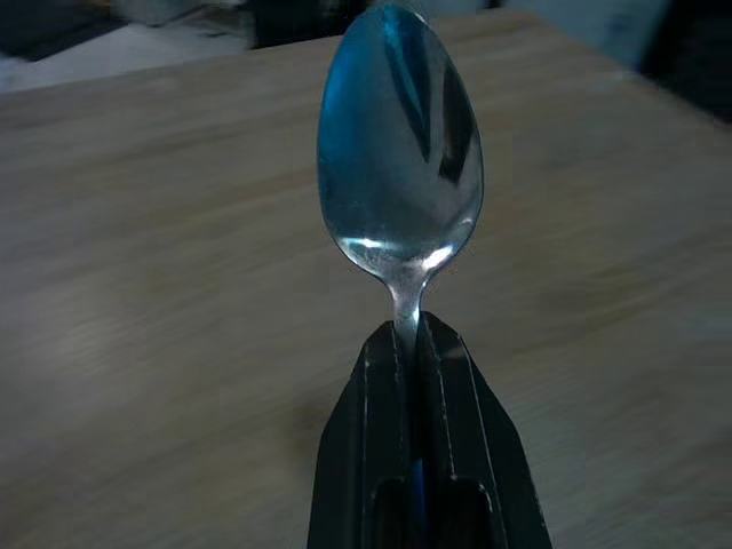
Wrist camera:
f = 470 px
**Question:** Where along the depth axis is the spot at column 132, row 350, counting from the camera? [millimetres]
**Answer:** 240

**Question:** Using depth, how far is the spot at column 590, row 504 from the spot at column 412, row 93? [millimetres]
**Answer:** 187

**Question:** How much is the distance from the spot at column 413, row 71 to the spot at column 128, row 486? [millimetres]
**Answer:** 197

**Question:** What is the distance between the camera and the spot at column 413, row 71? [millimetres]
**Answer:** 111

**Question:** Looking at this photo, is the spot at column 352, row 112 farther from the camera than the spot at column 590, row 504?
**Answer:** No.

